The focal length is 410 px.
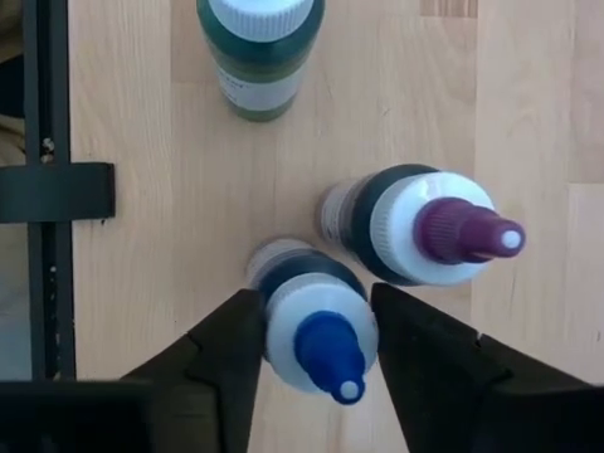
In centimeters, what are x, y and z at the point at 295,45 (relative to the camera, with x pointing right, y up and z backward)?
(-0.2, 4.5, -10.2)

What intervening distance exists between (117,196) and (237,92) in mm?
76

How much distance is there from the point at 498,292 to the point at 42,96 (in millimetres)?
223

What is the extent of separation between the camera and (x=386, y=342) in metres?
0.095

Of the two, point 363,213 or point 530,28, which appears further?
point 530,28

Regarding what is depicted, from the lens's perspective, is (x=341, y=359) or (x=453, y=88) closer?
(x=341, y=359)

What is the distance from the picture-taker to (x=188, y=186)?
17.5 centimetres

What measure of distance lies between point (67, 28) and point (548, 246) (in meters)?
0.237

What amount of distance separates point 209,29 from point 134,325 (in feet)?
0.428

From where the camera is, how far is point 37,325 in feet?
0.566

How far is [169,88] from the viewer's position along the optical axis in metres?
0.172

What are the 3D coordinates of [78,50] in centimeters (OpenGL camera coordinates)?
(-9.5, 7.5, -16.7)

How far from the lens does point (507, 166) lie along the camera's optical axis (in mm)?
192

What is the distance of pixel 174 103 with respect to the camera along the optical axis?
0.173 m

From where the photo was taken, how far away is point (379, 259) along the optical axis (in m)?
0.104

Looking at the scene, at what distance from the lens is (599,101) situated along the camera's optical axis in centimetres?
19.6

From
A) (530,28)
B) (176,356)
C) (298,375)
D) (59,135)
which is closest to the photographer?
(176,356)

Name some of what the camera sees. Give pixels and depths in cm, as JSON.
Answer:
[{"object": "blue-tipped bottle", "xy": [315, 330], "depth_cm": 8.6}, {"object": "purple-tipped bottle", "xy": [422, 227], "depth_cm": 9.1}]
